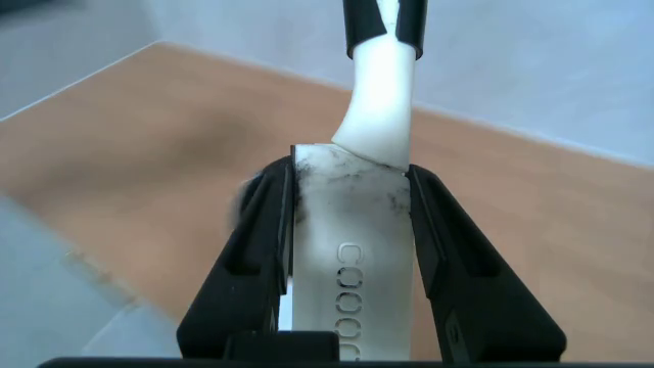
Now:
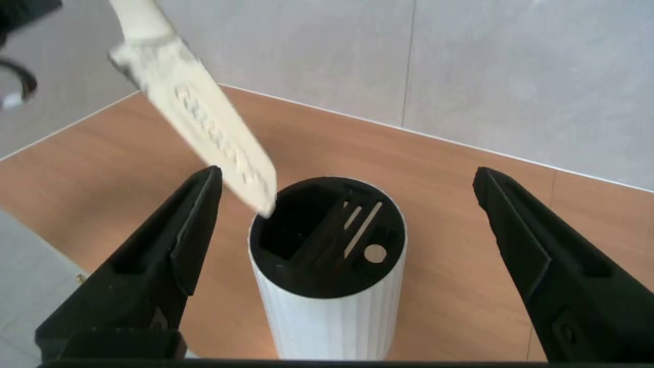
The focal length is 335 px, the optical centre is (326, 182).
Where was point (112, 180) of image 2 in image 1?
[94, 157]
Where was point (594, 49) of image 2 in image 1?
[598, 19]
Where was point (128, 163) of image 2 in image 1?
[110, 139]
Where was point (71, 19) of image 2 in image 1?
out of view
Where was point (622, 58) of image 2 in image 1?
[628, 30]
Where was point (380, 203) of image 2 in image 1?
hidden
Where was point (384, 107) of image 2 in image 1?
hidden
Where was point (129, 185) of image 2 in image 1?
[112, 163]
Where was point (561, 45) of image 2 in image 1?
[564, 15]
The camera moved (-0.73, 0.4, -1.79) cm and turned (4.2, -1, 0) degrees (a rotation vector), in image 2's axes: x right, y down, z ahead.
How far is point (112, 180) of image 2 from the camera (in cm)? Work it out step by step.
Same point in image 1: (94, 157)
Lens distortion: small
Corrected for the turn = (94, 157) rotated by (-4.2, 1, 0) degrees = (103, 182)
Shift in x = 103 - 112 = -9 px, too small to triangulate
Depth ~ 70.6 cm
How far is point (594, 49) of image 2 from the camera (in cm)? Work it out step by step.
Same point in image 1: (598, 19)
Lens distortion: small
Corrected for the turn = (598, 19) rotated by (-4.2, 1, 0) degrees = (599, 46)
Shift in x = 599 - 594 = 5 px, too small to triangulate
Depth ~ 47.3 cm
